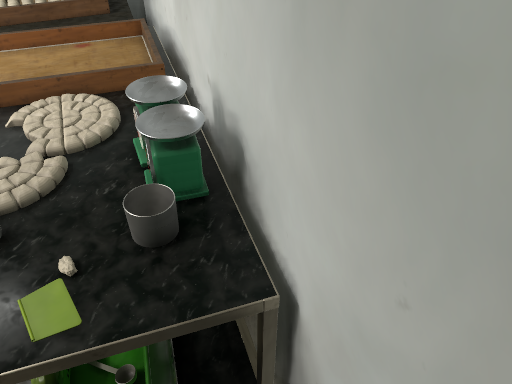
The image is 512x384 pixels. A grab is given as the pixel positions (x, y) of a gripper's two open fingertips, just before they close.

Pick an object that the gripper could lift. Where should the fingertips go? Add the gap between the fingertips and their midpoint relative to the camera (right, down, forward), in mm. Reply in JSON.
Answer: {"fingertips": [[54, 273], [79, 261]], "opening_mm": 51, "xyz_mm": [-386, 154, 876]}

